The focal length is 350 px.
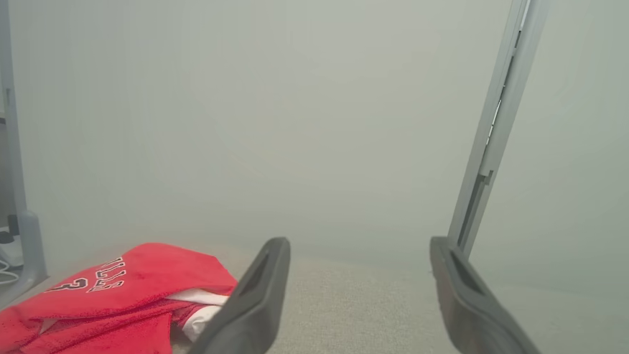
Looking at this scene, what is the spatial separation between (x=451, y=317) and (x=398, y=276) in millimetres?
435

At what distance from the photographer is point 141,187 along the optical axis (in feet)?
2.728

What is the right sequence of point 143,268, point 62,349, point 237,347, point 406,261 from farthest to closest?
1. point 406,261
2. point 143,268
3. point 62,349
4. point 237,347

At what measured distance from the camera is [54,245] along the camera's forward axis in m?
0.885

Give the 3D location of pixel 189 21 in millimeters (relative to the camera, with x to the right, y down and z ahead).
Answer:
(-239, -299, 740)

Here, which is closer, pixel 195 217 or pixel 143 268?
pixel 143 268

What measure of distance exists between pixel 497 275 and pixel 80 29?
3.451 feet

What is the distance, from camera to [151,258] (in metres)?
0.351

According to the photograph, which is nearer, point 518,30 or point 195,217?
point 518,30

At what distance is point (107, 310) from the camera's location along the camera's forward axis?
0.960 ft

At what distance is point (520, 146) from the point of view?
74.7 centimetres

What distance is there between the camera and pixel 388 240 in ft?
2.688

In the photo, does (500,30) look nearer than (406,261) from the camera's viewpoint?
Yes

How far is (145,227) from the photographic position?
0.851 meters

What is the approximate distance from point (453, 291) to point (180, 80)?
2.576 feet

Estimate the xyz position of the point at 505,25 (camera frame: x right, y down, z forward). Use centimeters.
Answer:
(38.6, -31.0, 69.4)

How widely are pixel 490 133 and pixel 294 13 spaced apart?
1.568 ft

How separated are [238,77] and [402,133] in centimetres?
35.5

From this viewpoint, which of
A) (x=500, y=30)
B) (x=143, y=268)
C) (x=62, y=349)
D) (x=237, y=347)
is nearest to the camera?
(x=237, y=347)

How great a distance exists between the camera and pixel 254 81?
76.0cm

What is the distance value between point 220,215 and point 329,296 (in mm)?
481

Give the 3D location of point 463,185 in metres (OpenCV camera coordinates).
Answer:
(0.338, 0.020, 0.777)

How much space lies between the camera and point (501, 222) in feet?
2.601
